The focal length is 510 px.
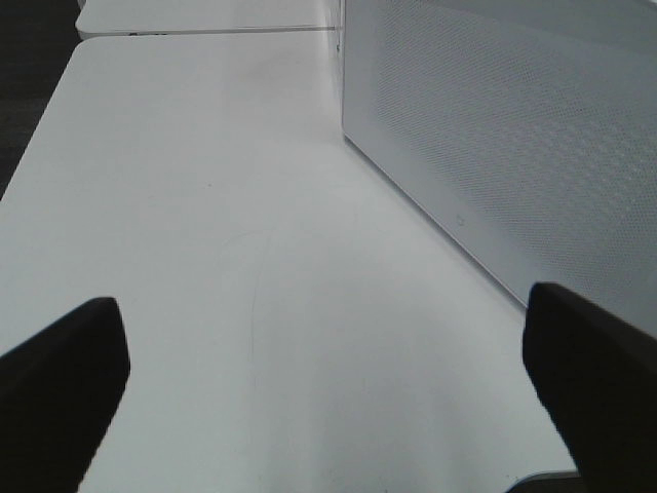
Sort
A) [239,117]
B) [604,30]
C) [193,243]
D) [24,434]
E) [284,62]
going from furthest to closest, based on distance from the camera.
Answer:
[284,62]
[239,117]
[193,243]
[604,30]
[24,434]

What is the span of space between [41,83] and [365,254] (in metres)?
1.666

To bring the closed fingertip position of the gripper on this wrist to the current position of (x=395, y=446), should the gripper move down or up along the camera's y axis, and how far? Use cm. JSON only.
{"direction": "down", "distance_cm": 11.2}

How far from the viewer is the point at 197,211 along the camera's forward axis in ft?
1.547

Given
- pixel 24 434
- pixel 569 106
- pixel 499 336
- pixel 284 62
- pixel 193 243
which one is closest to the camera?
pixel 24 434

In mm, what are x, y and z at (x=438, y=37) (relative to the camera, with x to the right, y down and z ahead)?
(77, -129, 351)

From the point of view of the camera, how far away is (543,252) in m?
0.349

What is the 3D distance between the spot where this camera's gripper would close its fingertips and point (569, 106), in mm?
233

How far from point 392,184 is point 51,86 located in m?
1.584

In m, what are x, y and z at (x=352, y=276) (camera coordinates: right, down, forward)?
(0.022, 0.044, 0.419)

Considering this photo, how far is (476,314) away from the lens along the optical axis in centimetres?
39.4

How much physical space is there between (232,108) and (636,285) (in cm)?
43.2

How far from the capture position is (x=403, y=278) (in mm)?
417

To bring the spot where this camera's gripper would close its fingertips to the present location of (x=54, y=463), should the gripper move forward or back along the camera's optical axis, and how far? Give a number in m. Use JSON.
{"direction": "back", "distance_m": 0.028}

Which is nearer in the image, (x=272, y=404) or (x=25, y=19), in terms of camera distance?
(x=272, y=404)

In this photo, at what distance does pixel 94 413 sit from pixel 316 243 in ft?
1.111

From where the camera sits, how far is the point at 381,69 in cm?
42.7

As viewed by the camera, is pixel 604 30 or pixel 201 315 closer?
pixel 604 30

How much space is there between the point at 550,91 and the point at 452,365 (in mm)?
196

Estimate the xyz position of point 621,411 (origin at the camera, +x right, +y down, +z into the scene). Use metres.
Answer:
(0.051, 0.032, 0.088)

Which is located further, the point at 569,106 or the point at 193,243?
the point at 193,243

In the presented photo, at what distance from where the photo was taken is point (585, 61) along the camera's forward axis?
0.870 feet

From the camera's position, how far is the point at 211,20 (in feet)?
2.312

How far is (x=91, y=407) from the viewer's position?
0.105 m

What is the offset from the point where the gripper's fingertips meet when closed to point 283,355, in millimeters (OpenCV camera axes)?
(-31, 65, 253)

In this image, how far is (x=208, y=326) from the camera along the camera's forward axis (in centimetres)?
39.1

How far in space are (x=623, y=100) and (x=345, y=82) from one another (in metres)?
0.275
